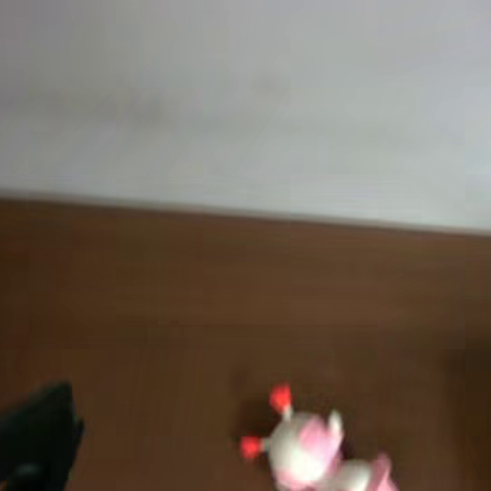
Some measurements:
Aiming the tool tip at the pink pig toy @ (300, 445) without moving forward requires 0.8 cm right and 21.4 cm down.
